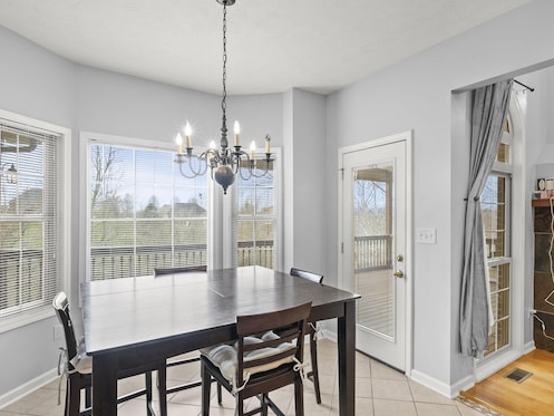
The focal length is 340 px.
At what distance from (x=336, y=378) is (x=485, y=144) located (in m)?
2.33

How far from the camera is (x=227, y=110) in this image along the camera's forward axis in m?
4.02

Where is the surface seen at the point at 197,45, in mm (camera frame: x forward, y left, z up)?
(2863, 635, 1329)

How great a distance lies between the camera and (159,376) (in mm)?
2044

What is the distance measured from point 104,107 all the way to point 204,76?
1.01 metres

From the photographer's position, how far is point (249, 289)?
7.75 ft

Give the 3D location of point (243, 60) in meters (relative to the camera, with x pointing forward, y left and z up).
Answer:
(3.12, 0.29, 1.33)

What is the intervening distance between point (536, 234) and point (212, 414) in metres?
3.46

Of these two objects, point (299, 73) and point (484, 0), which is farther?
point (299, 73)

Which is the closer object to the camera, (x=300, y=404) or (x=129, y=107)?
(x=300, y=404)

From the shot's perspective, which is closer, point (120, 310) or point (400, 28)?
point (120, 310)

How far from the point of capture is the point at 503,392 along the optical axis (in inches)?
100

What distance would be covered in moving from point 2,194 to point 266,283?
7.13ft

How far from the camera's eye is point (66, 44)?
294cm

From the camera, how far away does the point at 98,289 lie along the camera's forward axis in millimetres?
2445

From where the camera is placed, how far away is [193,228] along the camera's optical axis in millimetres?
3834

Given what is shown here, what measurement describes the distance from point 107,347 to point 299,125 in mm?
2970

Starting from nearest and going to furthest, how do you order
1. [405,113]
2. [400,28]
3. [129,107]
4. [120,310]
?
[120,310]
[400,28]
[405,113]
[129,107]

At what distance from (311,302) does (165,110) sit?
9.17 ft

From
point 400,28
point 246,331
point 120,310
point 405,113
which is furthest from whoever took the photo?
point 405,113

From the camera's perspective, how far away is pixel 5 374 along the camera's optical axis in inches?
107

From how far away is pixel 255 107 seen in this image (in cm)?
400

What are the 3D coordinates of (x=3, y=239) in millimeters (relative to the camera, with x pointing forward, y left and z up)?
(2826, 2110, -247)
